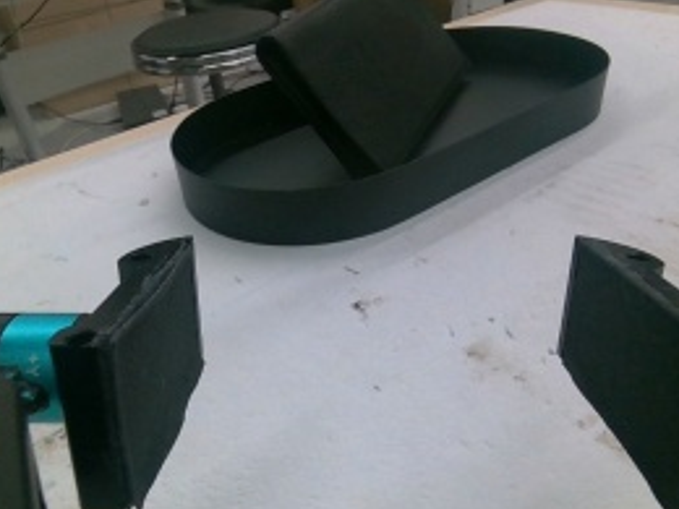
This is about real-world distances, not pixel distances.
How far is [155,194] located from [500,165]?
0.194 m

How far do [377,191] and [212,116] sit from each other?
14.1cm

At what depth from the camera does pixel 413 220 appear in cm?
27.7

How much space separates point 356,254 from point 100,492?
0.192 m

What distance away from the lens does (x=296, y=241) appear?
26.5cm

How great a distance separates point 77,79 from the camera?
1.674 meters

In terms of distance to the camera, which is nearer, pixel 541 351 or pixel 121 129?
pixel 541 351

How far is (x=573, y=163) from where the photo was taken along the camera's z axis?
12.28 inches

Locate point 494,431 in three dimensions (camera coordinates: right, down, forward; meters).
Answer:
(0.048, 0.055, 0.173)

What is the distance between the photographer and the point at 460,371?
19.5 cm

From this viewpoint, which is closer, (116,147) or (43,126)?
(116,147)

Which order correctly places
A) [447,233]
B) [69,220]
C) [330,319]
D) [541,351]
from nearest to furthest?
[541,351] → [330,319] → [447,233] → [69,220]

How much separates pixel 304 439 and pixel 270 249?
11.1cm

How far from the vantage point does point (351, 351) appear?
8.16 inches

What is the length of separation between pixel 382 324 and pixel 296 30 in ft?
0.523

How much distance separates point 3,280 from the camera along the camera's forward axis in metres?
0.263

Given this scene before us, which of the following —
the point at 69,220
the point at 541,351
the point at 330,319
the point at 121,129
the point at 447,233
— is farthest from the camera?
the point at 121,129

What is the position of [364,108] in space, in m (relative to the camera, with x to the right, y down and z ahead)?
(0.013, -0.078, 0.305)

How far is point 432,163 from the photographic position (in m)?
0.271

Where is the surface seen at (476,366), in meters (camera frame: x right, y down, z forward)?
(0.047, 0.039, 0.196)

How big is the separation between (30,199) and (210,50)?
801 mm

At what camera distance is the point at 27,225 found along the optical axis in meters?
0.307

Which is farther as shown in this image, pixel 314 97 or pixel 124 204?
pixel 124 204
